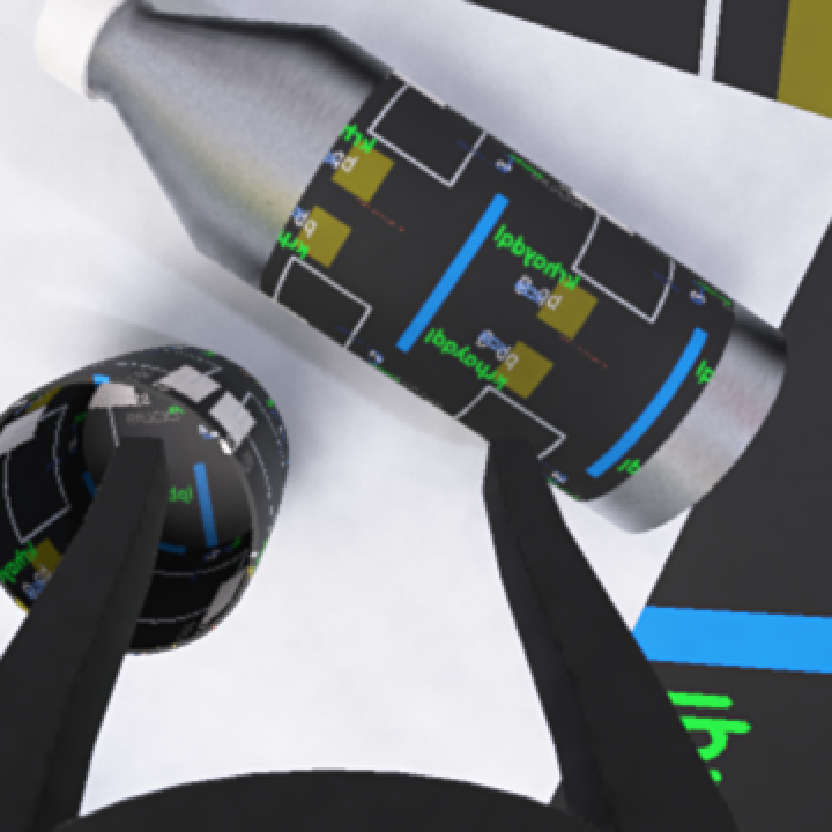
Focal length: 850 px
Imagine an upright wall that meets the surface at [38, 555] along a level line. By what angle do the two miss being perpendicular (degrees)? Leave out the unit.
88
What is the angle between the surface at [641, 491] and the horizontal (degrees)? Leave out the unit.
29
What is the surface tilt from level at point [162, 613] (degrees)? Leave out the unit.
87
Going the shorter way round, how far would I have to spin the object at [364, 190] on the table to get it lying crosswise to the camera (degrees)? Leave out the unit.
34
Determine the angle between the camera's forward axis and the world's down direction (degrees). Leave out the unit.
17
